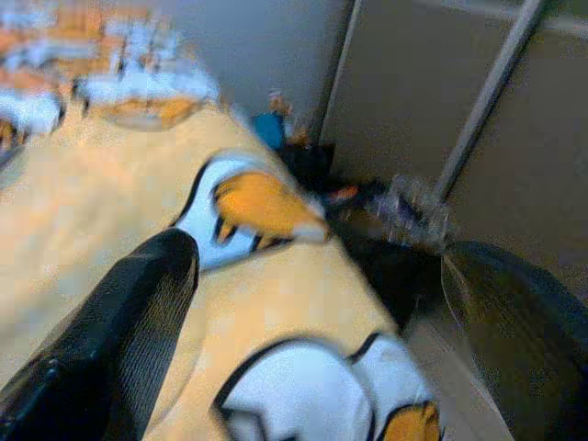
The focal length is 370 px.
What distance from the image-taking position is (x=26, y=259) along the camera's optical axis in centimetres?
20.3

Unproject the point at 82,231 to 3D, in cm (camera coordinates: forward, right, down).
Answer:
(22.7, -12.9, 0.9)

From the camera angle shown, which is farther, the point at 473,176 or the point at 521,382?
the point at 473,176

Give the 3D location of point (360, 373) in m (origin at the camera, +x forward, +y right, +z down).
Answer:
(0.213, 0.037, 0.088)

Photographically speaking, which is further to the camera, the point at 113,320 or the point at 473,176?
the point at 473,176

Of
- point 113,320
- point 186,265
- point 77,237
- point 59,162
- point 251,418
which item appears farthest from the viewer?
point 59,162

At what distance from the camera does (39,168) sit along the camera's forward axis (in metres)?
0.267

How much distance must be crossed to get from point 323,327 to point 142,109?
11.25 inches

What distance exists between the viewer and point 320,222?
0.297 m

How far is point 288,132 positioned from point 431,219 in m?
0.551

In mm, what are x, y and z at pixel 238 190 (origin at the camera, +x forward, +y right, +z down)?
(292, -44, -20)

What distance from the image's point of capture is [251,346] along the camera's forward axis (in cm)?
19.9

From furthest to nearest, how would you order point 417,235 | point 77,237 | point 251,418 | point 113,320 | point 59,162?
point 417,235
point 59,162
point 77,237
point 251,418
point 113,320

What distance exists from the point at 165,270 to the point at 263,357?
0.443 ft

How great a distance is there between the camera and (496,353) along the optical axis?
82 mm

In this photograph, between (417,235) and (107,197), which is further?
(417,235)

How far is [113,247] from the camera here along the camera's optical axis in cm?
22.3

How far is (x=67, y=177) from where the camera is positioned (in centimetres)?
26.5

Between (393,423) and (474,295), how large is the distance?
0.156 meters

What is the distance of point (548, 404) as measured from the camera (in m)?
0.068

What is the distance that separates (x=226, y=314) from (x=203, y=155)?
0.529ft

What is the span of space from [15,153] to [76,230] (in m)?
0.104

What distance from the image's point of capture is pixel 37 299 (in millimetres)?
188
